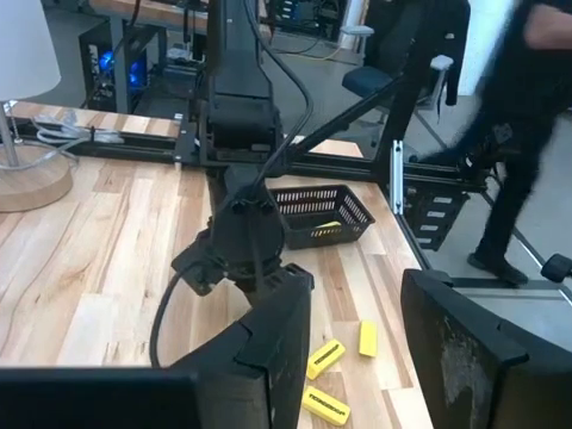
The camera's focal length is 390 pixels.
(1) Estimate the real-world distance between the surface at (168,94) and the person @ (526,132). Give it in m. Leave out the unit.
Solution: 2.50
